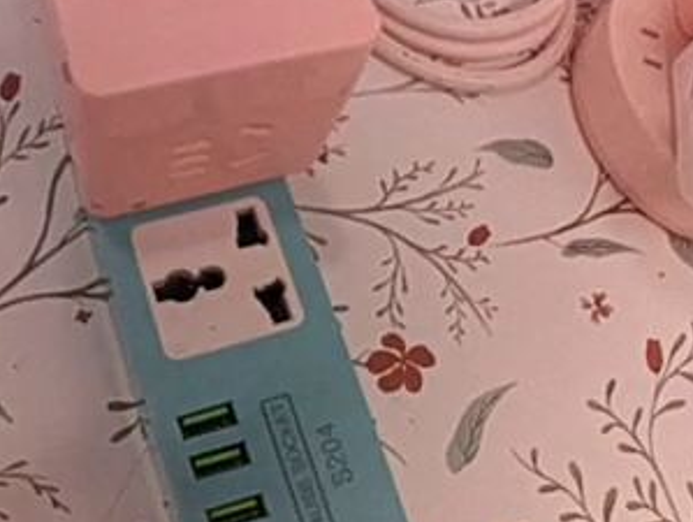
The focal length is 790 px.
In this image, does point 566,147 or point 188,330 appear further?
point 566,147

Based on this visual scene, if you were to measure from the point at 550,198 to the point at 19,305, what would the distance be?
0.17 m

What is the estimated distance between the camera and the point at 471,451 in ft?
0.71

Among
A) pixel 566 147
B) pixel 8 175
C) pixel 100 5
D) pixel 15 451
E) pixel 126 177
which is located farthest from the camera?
pixel 566 147

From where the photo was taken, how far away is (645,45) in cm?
24.7

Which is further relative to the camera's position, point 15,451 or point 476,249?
point 476,249

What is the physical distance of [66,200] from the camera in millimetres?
209

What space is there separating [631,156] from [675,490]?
106 millimetres

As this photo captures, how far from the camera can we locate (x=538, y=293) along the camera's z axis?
238 mm

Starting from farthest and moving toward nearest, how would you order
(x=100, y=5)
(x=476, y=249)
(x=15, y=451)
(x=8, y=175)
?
(x=476, y=249) → (x=8, y=175) → (x=15, y=451) → (x=100, y=5)

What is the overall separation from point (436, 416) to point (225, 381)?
6.9 cm

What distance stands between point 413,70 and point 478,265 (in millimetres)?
66

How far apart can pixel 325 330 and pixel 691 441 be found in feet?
0.44

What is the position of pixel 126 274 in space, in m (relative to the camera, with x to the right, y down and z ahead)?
(-0.050, 0.003, 0.176)

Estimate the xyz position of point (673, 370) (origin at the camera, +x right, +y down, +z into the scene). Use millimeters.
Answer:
(107, 36, 242)

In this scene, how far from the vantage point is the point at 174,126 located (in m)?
0.15

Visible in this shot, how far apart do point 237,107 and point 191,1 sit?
0.02 metres

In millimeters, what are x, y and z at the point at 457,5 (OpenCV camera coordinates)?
(41, -89, 269)

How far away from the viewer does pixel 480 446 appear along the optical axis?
21.8 cm

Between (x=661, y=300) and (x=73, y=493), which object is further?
(x=661, y=300)

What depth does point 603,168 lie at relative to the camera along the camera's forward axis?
0.848ft

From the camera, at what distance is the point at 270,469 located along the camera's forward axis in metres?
0.17

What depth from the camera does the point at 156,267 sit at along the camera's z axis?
0.586 ft
